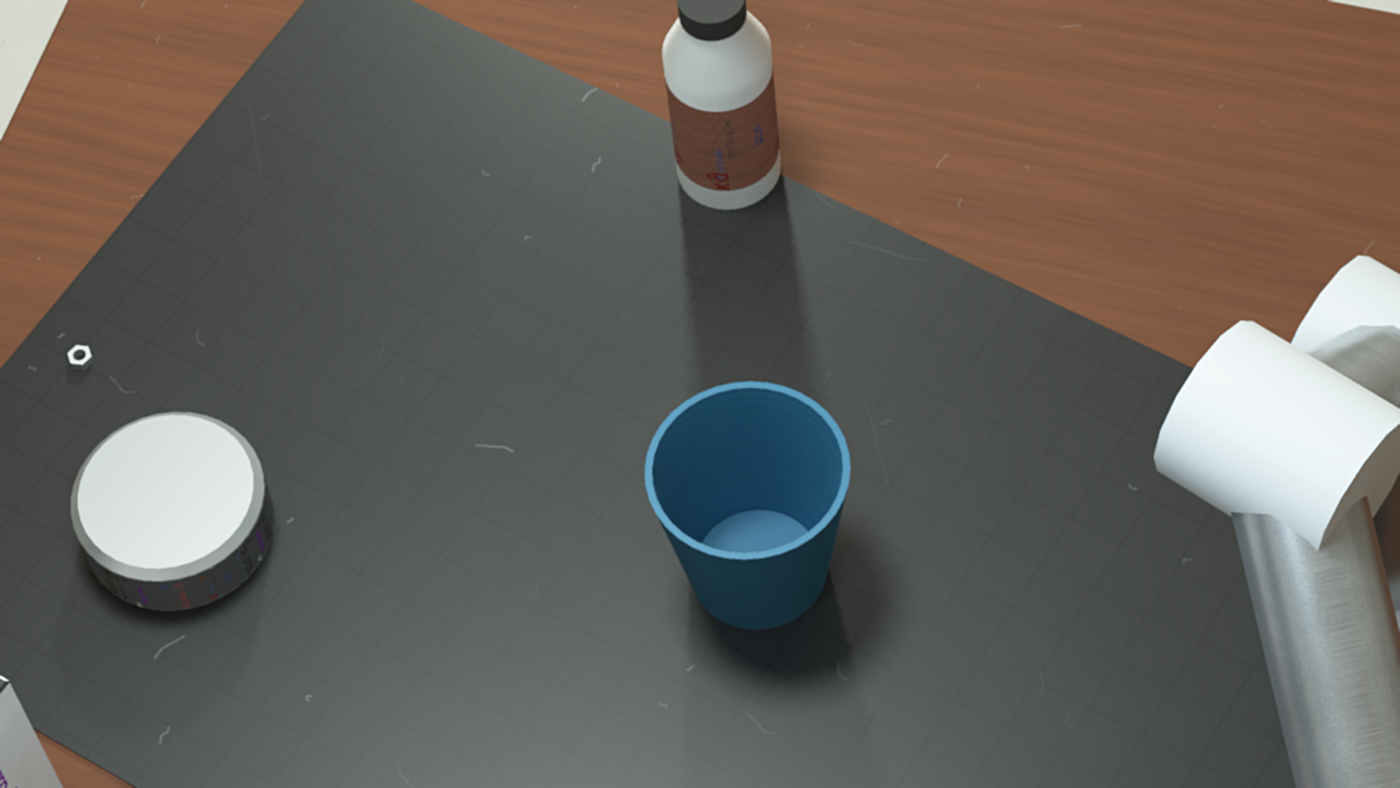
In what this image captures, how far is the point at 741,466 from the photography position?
1.54 meters

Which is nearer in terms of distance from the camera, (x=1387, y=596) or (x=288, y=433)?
(x=1387, y=596)

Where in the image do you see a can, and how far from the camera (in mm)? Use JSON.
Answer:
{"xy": [173, 511], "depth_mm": 1551}

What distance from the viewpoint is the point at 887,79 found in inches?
66.60

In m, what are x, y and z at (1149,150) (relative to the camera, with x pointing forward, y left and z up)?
(1.660, -0.208, 0.113)

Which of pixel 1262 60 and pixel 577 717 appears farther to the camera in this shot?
pixel 1262 60

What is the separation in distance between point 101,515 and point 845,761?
0.34 m

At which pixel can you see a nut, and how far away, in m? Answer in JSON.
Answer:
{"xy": [77, 353], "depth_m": 1.637}

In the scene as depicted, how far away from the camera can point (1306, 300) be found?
5.286ft

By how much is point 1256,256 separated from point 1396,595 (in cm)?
21.4

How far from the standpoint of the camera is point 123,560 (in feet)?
5.05

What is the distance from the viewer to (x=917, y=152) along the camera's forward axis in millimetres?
1668

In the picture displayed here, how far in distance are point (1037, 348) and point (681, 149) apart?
0.19 meters

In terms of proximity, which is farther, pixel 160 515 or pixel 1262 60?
pixel 1262 60

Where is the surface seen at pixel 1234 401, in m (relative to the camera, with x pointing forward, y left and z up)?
(1.259, -0.188, -0.003)

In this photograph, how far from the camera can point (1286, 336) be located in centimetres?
160.2

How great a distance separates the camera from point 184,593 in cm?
154.9

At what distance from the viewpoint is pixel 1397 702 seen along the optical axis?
1.25 m
